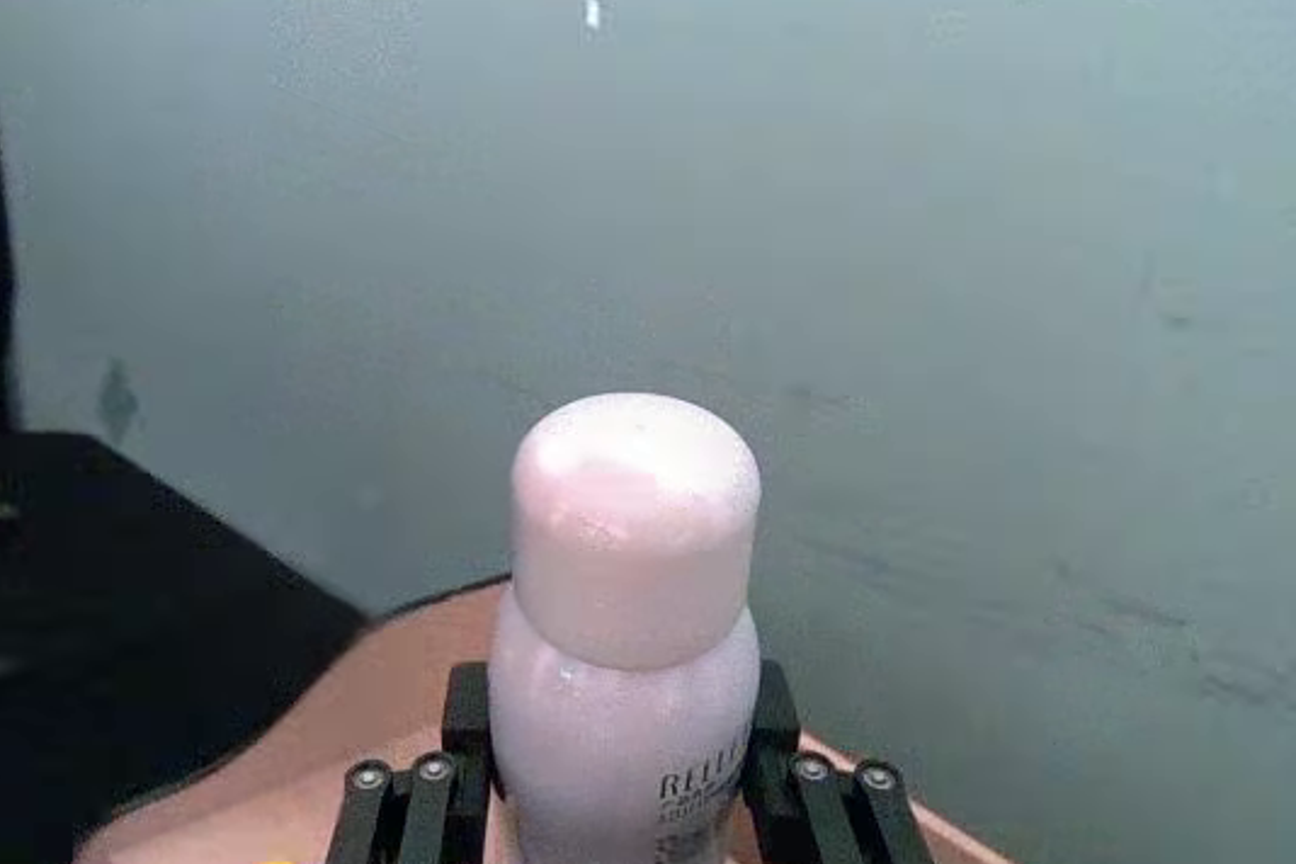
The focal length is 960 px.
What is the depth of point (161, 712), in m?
0.499
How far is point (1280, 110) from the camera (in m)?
0.268
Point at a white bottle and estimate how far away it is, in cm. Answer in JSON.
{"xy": [622, 649], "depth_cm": 12.2}
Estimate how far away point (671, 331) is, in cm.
42.1
